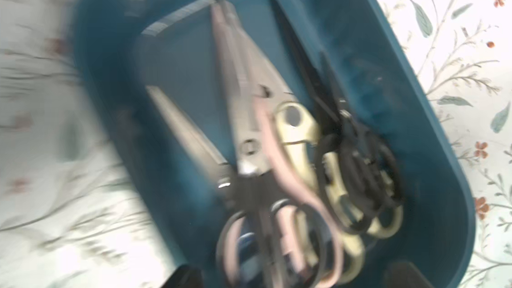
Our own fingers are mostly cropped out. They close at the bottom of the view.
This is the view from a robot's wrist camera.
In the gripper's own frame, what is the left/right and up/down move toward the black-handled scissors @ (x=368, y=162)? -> Go 5.4 cm right and 4.1 cm down.
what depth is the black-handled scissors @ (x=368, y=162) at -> Somewhere near 21.3 cm.
